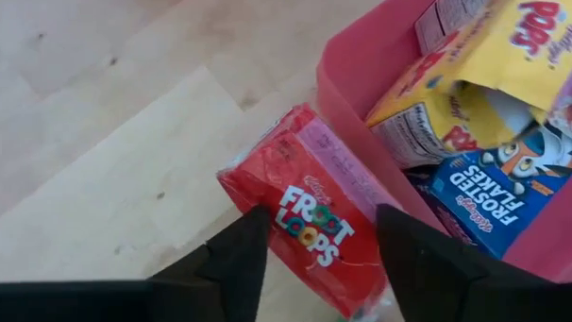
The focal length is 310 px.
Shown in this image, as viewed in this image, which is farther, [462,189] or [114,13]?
[114,13]

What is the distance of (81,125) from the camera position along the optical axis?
0.207 m

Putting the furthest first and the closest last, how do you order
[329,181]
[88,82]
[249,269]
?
[88,82]
[329,181]
[249,269]

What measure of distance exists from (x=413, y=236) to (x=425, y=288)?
1.2cm

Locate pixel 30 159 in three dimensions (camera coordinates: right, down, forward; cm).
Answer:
(-16.9, -0.1, 20.3)

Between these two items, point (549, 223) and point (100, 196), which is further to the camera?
point (549, 223)

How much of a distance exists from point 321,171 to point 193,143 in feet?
0.453

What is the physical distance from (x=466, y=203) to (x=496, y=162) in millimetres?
33

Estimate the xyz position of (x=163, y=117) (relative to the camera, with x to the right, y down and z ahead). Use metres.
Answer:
(-0.084, -0.030, 0.212)

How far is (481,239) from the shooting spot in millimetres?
187

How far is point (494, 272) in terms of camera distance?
59 millimetres

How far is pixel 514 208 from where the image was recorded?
0.191m

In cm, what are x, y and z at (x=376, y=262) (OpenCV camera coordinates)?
(3.0, 3.3, 9.9)

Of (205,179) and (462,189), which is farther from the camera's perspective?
(205,179)

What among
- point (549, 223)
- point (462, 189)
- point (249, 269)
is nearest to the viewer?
point (249, 269)

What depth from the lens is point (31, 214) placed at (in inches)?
7.96

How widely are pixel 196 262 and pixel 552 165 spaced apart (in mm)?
230

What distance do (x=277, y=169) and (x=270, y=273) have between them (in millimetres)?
141

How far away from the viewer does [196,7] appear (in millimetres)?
217

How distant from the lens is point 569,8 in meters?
0.105

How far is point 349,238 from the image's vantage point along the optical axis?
99 mm

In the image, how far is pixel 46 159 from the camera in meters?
0.204

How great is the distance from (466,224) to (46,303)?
0.205 metres
